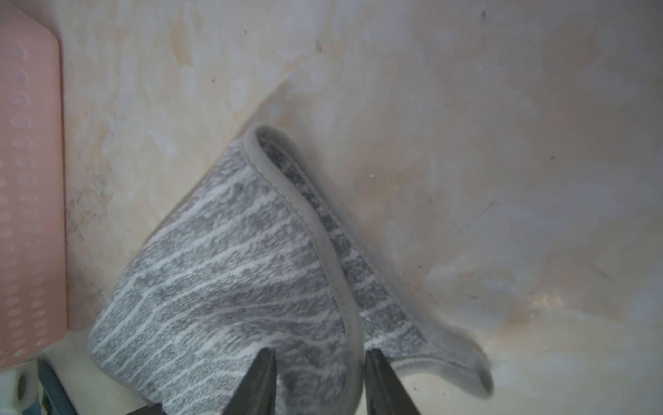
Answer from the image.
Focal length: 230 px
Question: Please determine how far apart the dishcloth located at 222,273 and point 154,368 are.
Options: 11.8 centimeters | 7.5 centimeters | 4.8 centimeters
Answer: 11.8 centimeters

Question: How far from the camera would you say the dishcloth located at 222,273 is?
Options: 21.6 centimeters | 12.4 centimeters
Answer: 12.4 centimeters

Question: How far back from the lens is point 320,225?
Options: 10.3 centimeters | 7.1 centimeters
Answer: 10.3 centimeters

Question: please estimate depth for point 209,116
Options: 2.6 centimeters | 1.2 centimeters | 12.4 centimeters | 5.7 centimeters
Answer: 12.4 centimeters

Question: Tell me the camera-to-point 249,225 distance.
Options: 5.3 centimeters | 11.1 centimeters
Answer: 11.1 centimeters

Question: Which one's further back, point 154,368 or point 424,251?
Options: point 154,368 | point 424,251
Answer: point 154,368

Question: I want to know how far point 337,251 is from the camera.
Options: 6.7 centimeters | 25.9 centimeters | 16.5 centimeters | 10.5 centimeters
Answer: 10.5 centimeters

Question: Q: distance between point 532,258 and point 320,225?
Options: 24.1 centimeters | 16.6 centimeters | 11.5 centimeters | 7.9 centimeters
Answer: 7.9 centimeters

